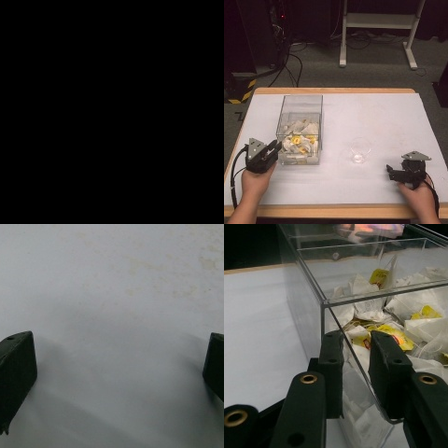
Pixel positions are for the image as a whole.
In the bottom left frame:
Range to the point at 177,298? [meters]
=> About 0.125 m
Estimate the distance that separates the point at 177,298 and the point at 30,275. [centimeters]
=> About 9.3 cm
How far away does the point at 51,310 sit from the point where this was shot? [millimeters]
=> About 116 mm
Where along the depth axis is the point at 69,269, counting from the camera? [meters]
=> About 0.131 m
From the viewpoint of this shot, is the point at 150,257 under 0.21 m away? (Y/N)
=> Y
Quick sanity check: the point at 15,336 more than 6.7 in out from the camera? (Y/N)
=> N
